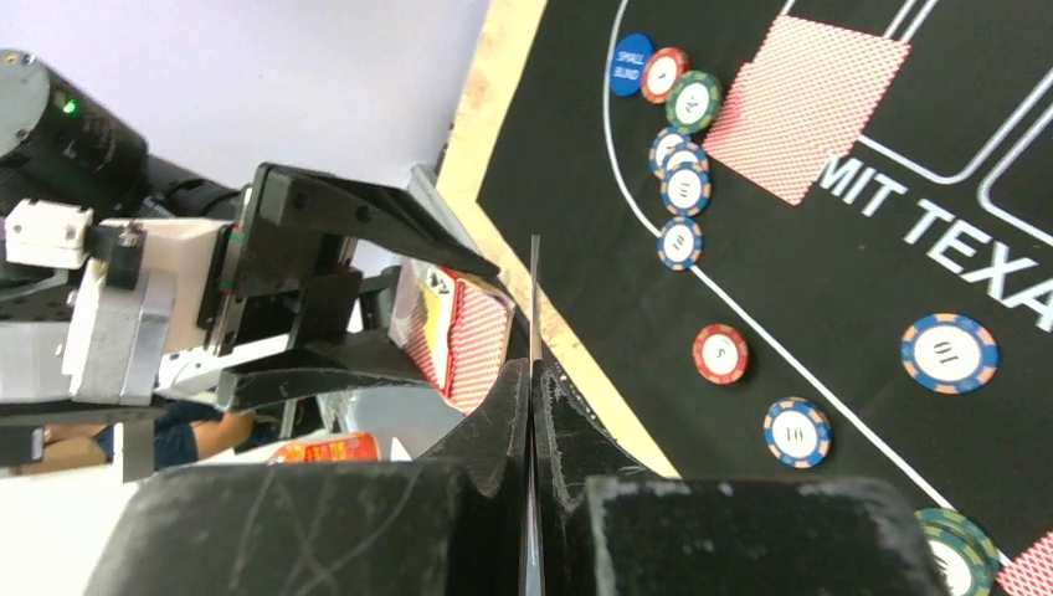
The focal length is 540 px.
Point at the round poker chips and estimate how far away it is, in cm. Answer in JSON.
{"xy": [950, 352], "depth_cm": 26.5}
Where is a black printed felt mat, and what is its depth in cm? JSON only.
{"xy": [771, 286], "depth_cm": 34.6}
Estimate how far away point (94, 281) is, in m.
0.178
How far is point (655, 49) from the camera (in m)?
0.421
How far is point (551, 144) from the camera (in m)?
0.531
